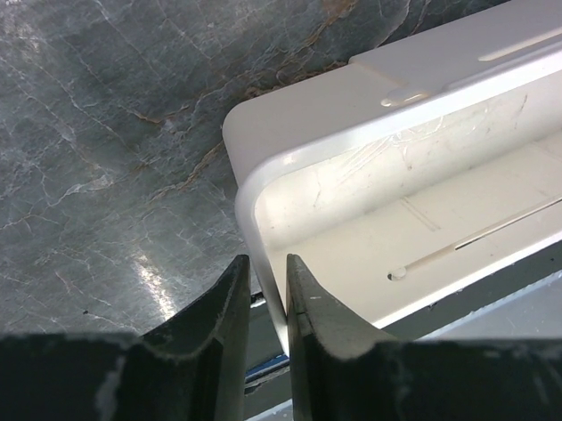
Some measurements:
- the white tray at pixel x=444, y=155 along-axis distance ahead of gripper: 6.8 cm
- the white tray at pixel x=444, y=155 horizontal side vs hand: right
